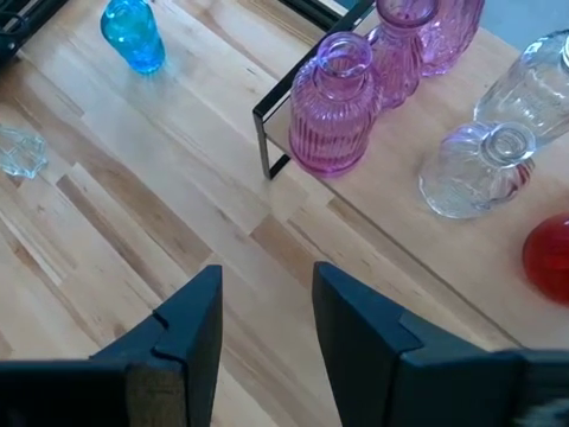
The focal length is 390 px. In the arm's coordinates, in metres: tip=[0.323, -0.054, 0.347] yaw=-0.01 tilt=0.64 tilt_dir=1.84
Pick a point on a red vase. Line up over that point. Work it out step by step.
Red vase: pixel (562, 256)
Spot straight below the gripper: (302, 304)
Offset right in the image ≈ 0.177 m
Offset up in the image ≈ 0.028 m
Image right, in the arm's axes = (cos(yaw), sin(yaw)) = (cos(-0.01), sin(-0.01)) = (1.000, -0.010)
Image up, in the arm's axes = (-sin(yaw), cos(yaw)) = (0.010, 1.000)
Move = offset right × image right + offset up × image up = 0.177 × (1.000, -0.010) + 0.028 × (0.010, 1.000) = (0.177, 0.026) m
Goal = tip + move = (0.323, -0.054) + (0.177, 0.026) = (0.500, -0.028) m
Length of the move = √(0.177² + 0.026²) = 0.179 m
Already lined up (within 0.02 m)? 0.179 ≥ 0.02, so no
